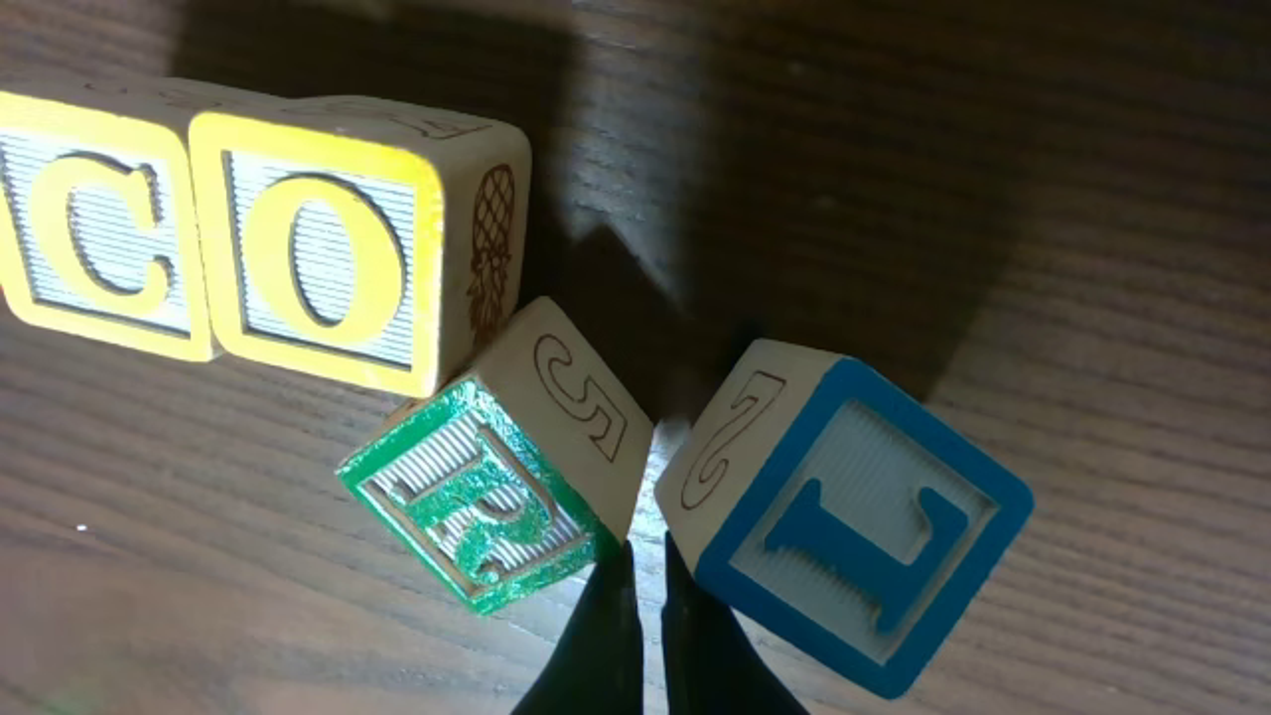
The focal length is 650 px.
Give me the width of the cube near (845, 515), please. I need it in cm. 4.1 cm
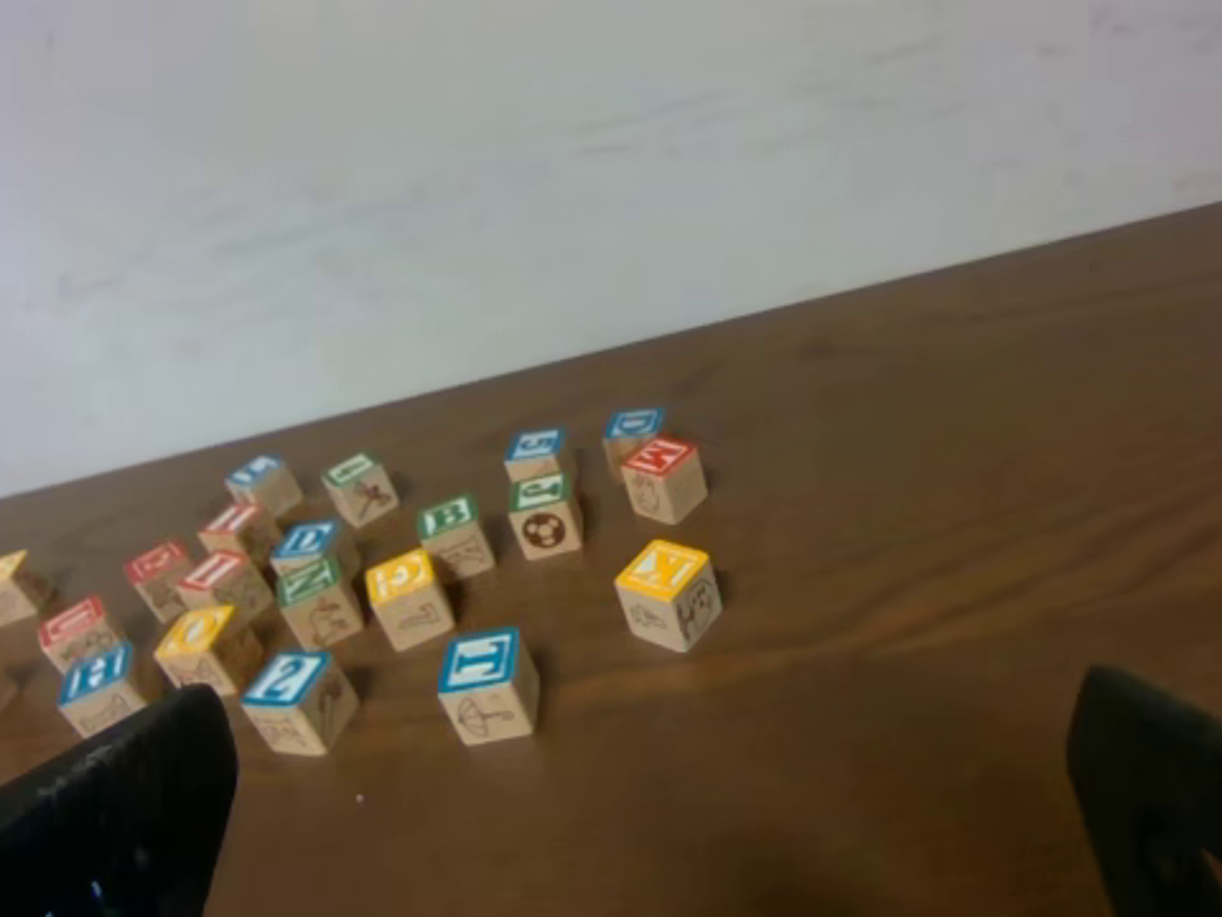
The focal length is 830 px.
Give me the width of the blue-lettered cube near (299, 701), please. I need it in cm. 3.9 cm
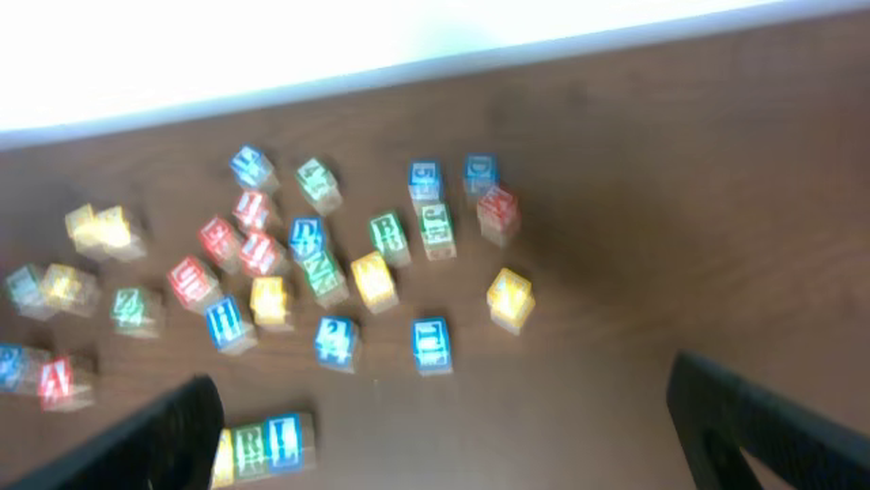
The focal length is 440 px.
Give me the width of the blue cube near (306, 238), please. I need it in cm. 3.7 cm
